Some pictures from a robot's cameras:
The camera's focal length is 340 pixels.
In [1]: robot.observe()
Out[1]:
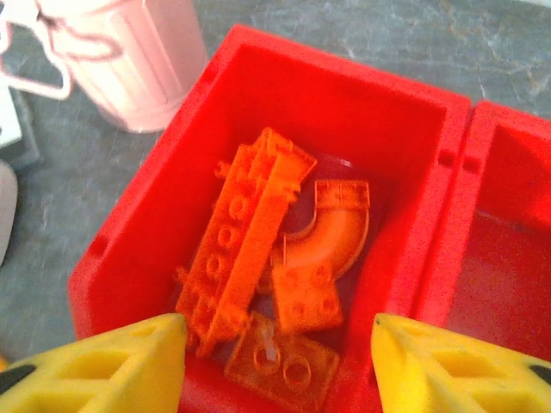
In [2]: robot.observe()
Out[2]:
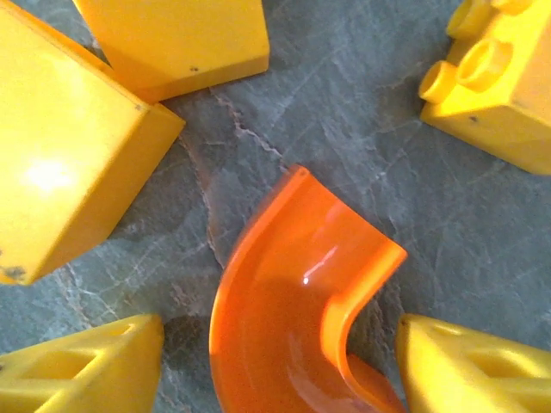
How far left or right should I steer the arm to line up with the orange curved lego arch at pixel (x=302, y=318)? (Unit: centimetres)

0.5 cm to the right.

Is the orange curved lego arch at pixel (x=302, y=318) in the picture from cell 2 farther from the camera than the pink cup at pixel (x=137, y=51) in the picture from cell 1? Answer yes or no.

No.

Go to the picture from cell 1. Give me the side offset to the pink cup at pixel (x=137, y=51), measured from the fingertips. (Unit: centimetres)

7.6 cm to the left.

